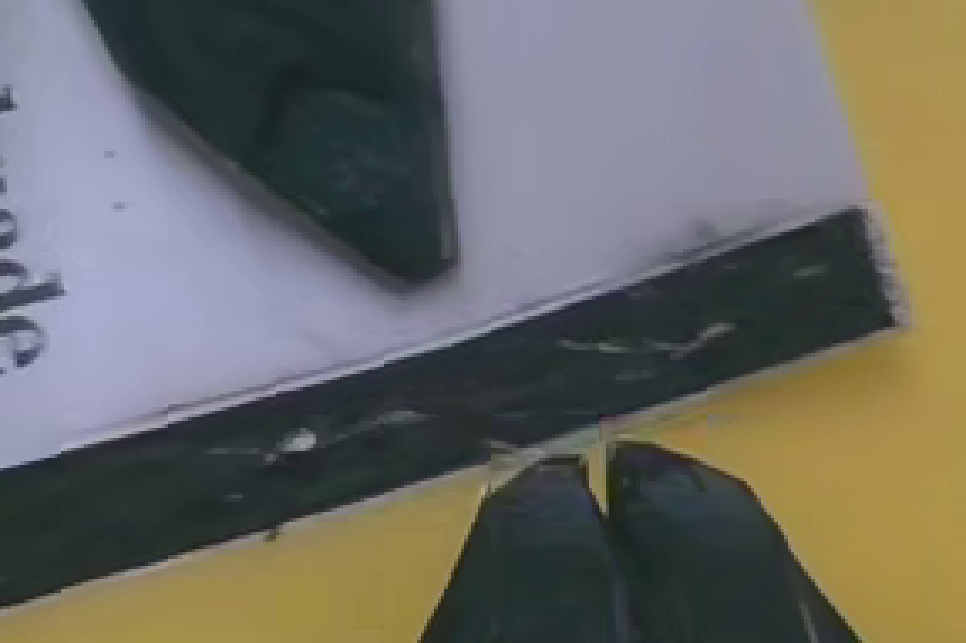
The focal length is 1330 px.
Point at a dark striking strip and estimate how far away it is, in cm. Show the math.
Position in the image: (429, 422)
Opposite edges: (389, 362), (424, 478)
Span in the image = sqrt((424 - 389)^2 + (478 - 362)^2) = 121 px
True span ≈ 1.0 cm
Depth = focal length * true span / span in the image = 1330 * 1.0 / 121 = 11.0 cm
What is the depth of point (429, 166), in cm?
11.1
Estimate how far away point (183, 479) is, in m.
0.106
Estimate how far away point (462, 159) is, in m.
0.115
